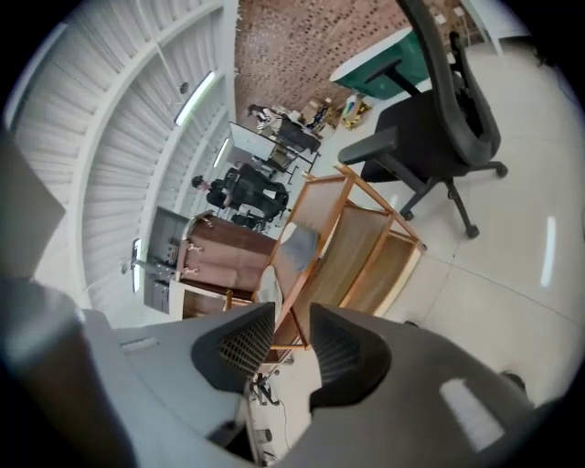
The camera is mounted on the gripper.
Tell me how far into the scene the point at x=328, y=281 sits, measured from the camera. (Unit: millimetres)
571 millimetres.
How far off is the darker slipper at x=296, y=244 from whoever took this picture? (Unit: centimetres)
37.5 centimetres.
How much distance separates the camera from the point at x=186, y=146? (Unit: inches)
98.3 inches.
